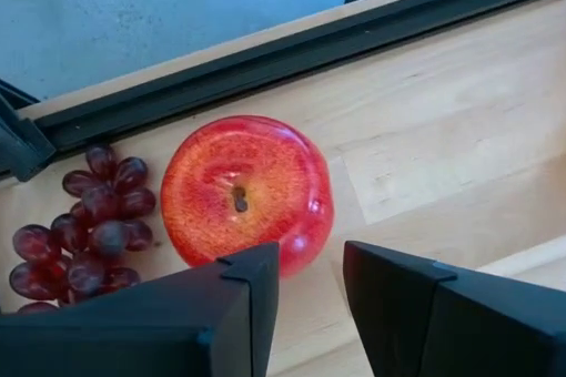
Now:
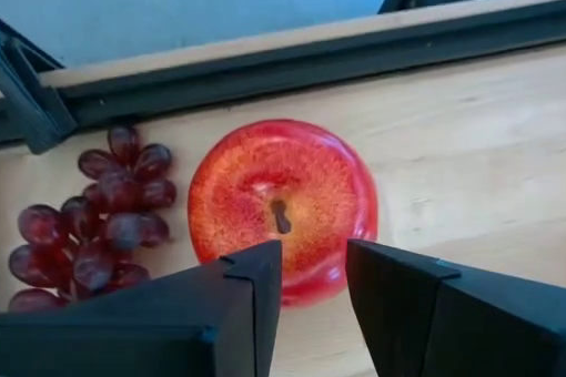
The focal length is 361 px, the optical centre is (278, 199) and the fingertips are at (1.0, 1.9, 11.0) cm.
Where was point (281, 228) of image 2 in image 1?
[238, 207]
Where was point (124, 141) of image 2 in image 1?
[102, 159]
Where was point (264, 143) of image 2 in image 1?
[218, 138]
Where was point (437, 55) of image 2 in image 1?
[377, 40]
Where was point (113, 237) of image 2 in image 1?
[100, 244]
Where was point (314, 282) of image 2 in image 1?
[281, 254]
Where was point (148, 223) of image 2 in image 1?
[131, 229]
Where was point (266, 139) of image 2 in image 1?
[220, 134]
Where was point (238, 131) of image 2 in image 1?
[196, 132]
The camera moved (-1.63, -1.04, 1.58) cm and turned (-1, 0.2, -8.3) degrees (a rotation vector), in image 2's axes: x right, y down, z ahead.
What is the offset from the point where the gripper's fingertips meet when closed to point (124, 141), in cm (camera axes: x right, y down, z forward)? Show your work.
Match in image 1: (102, 159)
Lens distortion: small, but the point shifts too little to triangulate reliably
Depth by eye ~ 18.2 cm
Right of the camera = (x - centre x) * depth / focal length = (124 - 278) * 18.2 / 361 = -7.8 cm
Down from the camera = (y - centre y) * depth / focal length = (141 - 199) * 18.2 / 361 = -2.9 cm
From the fingertips = (right, down, depth) - fingertips = (-7.8, -2.9, 18.2) - (1.0, 1.9, 11.0) = (-8.8, -4.8, 7.2) cm
If I closed now, would that point be between the fingertips? no
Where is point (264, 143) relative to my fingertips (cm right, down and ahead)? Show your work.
Match in image 1: (218, 138)
Lens distortion: small
Corrected for the turn = (218, 138) rotated by (1, -0.2, 8.3) degrees = (226, 123)
Parallax in x = 226 - 264 = -38 px
Pixels from centre = 226 - 278 = -52 px
Depth = (focal length * move right - pixels from centre * move ahead) / parallax = (361 * (-1.63) - (-52) * 1.58) / (-38) = (-588.43 - (-82.16)) / (-38) = -506.27 / (-38) = 13.3 cm
Right of the camera = (x - centre x) * depth / focal length = (264 - 278) * 13.3 / 361 = -0.5 cm
Down from the camera = (y - centre y) * depth / focal length = (143 - 199) * 13.3 / 361 = -2.1 cm
From the fingertips = (right, down, depth) - fingertips = (-0.5, -2.1, 13.3) - (1.0, 1.9, 11.0) = (-1.5, -4.0, 2.3) cm
If I closed now, would that point be between the fingertips? no
